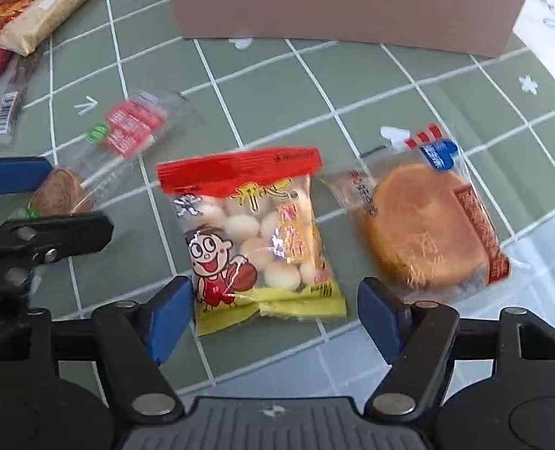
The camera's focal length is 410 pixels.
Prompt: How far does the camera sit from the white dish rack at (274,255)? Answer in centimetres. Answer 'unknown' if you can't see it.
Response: unknown

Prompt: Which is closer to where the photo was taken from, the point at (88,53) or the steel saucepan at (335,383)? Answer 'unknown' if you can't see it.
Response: unknown

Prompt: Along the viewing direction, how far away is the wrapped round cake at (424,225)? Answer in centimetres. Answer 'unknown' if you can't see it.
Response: 15.4 cm, roughly.

